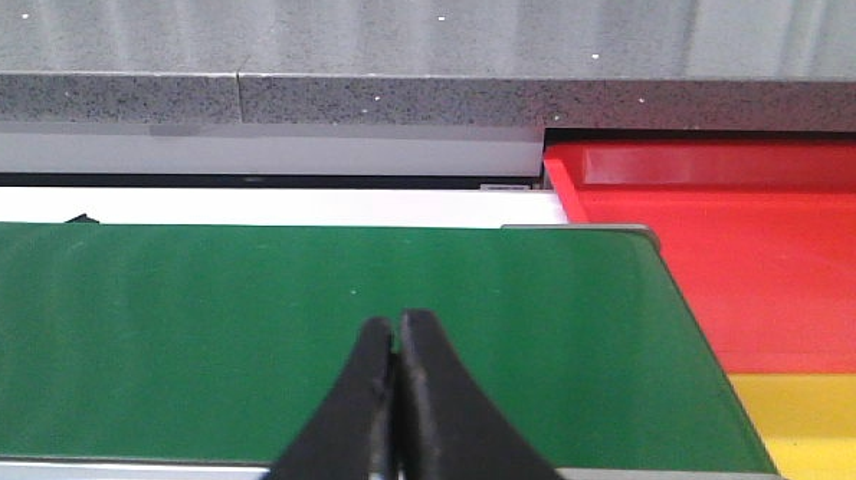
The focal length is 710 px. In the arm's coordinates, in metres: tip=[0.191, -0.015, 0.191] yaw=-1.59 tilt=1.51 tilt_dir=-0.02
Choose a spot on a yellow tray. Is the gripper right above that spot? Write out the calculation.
Yellow tray: at (806, 424)
Spot straight below the gripper: below the picture
Gap right in the picture: about 0.186 m
Gap up in the picture: about 0.160 m
Picture right, in the arm's axes = (cos(yaw), sin(yaw)) = (cos(-1.59), sin(-1.59)) = (-0.019, -1.000)
Picture up, in the arm's axes = (-sin(yaw), cos(yaw)) = (1.000, -0.019)
Move = gap right * picture right + gap up * picture up = 0.186 * (-0.019, -1.000) + 0.160 * (1.000, -0.019) = (0.156, -0.189) m
New position = tip + move = (0.191, -0.015) + (0.156, -0.189) = (0.347, -0.204) m
Length of the move = sqrt(0.156^2 + (-0.189)^2) = 0.245 m
Lined up (within 0.02 m)? 0.245 >= 0.02, so no
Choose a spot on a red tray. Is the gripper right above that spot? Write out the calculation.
Red tray: at (740, 257)
Spot straight below the gripper: below the picture
Gap right in the picture: about 0.220 m
Gap up in the picture: about 0.304 m
Picture right, in the arm's axes = (cos(yaw), sin(yaw)) = (cos(-1.59), sin(-1.59)) = (-0.019, -1.000)
Picture up, in the arm's axes = (-sin(yaw), cos(yaw)) = (1.000, -0.019)
Move = gap right * picture right + gap up * picture up = 0.220 * (-0.019, -1.000) + 0.304 * (1.000, -0.019) = (0.300, -0.226) m
New position = tip + move = (0.191, -0.015) + (0.300, -0.226) = (0.491, -0.241) m
Length of the move = sqrt(0.300^2 + (-0.226)^2) = 0.376 m
Lined up (within 0.02 m)? 0.376 >= 0.02, so no
